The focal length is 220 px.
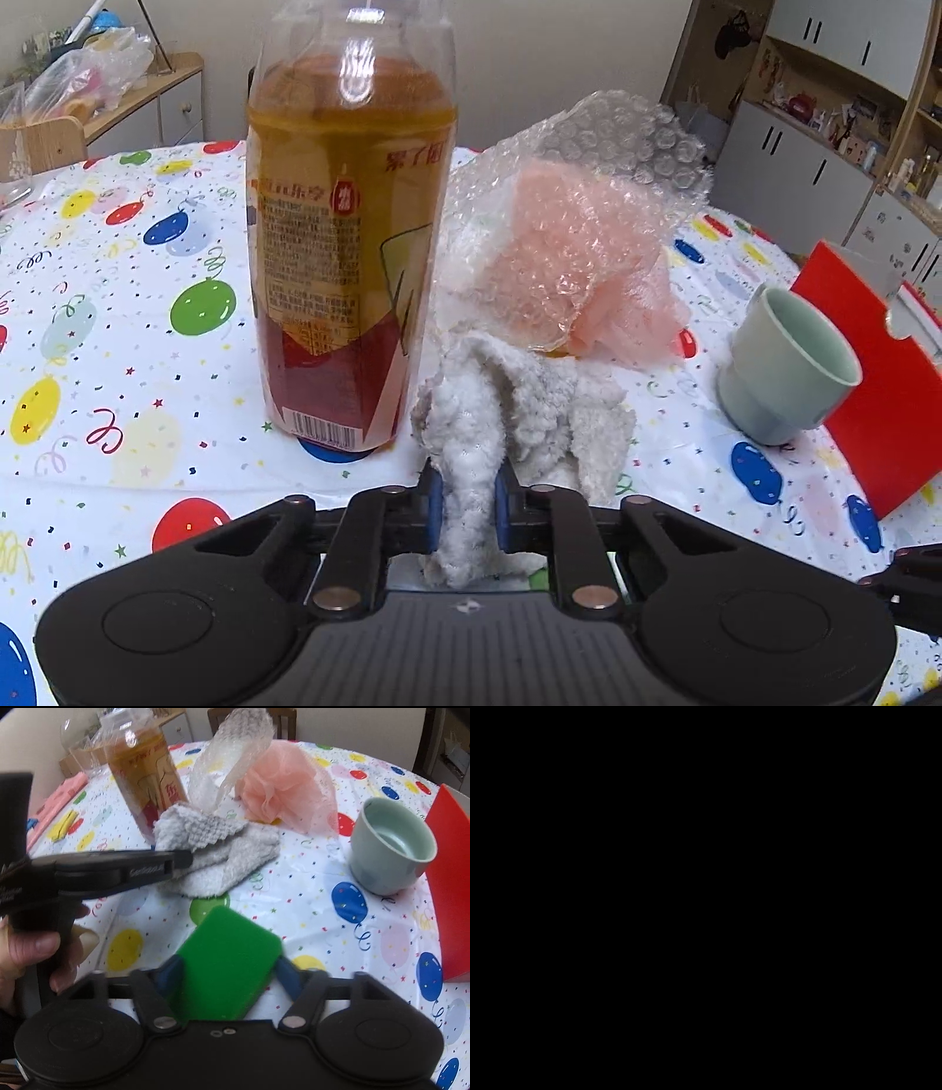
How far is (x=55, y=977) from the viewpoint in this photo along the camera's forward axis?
0.345 ft

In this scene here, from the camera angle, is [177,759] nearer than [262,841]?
No

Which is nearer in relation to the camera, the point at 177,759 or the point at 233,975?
the point at 233,975

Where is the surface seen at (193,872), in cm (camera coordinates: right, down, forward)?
(-3.8, -3.7, 22.1)

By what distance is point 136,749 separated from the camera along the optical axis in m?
0.14

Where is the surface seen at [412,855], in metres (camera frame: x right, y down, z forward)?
(0.189, -0.055, 0.164)

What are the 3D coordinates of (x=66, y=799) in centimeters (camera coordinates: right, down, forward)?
(-45.7, -30.4, 42.4)

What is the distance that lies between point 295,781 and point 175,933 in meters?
0.20

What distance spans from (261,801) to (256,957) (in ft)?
0.57

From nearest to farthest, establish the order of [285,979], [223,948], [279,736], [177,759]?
[285,979] < [223,948] < [177,759] < [279,736]

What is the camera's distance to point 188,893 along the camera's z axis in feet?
0.70

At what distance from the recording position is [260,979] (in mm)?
136

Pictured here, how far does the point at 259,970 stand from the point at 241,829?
0.492ft

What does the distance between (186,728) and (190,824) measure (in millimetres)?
1071

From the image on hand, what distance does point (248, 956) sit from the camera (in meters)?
0.14

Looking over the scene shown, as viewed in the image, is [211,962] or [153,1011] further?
[211,962]

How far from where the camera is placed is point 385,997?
7.0 cm

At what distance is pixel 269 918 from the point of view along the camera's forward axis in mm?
195

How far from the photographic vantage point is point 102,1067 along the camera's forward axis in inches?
1.43

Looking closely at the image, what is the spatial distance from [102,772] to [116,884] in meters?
0.63

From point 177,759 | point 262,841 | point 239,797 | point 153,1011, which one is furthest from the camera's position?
point 177,759

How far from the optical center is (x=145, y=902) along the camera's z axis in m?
0.23

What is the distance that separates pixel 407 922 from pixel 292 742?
454 millimetres
